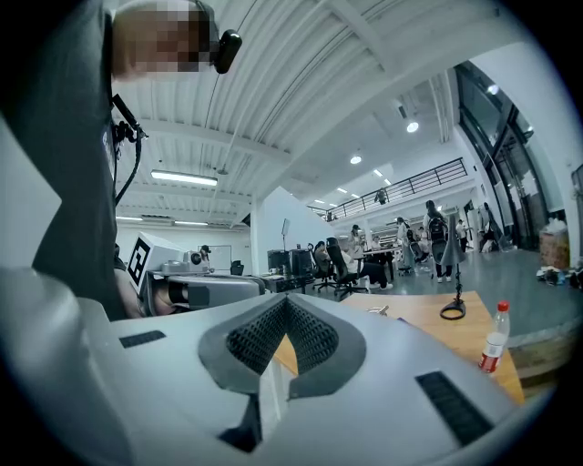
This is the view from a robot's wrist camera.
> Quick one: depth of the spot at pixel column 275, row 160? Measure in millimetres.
~2139 millimetres
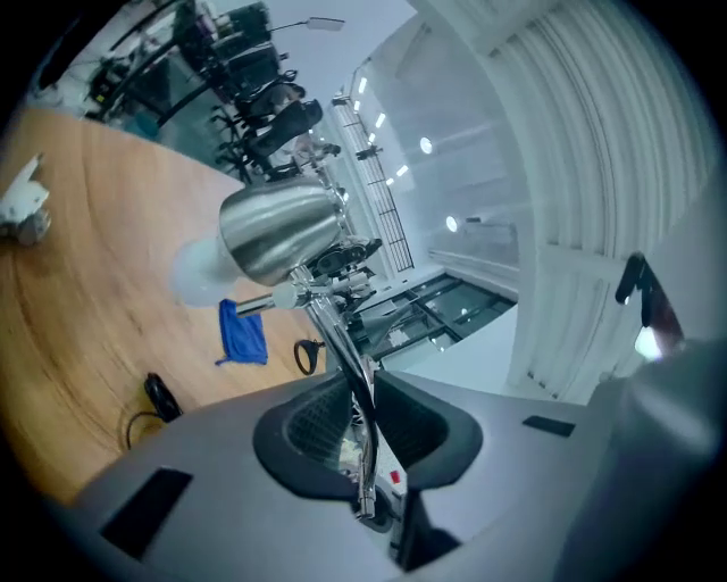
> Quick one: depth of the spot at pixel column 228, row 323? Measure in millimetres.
~314 millimetres
